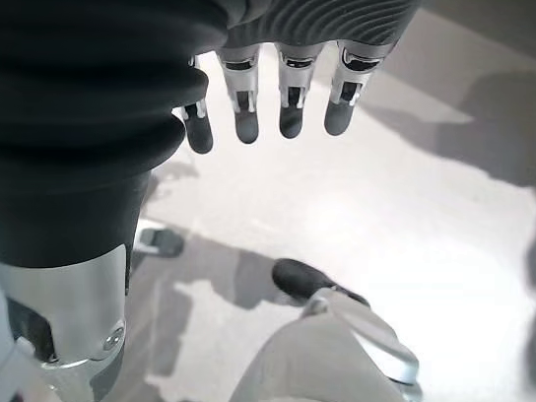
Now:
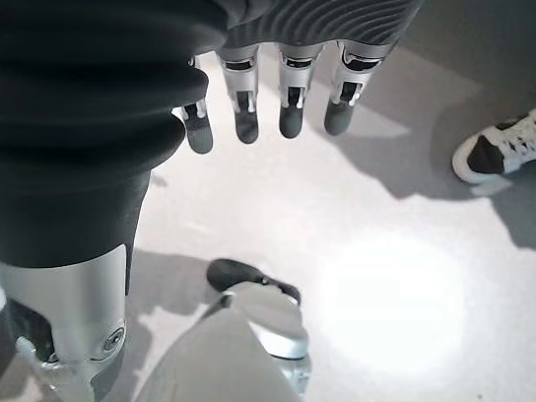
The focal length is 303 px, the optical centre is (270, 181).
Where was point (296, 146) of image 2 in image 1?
[370, 145]
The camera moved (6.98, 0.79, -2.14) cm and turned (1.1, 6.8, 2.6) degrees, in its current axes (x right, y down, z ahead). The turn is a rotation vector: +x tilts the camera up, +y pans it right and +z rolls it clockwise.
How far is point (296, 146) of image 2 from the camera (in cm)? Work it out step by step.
In image 1: (370, 145)
Lens distortion: small
Corrected for the turn = (370, 145) rotated by (-1.1, -6.8, -2.6) degrees = (330, 148)
Disparity in x = 330 − 296 = 34 px
Pixels from centre = 330 − 270 = 60 px
Depth = (focal length × move right − pixels from centre × move ahead) / disparity = (303 × 6.98 − 60 × (-2.14)) / 34 = (2114.94 − (-128.4)) / 34 = 2243.34 / 34 = 66.0 cm
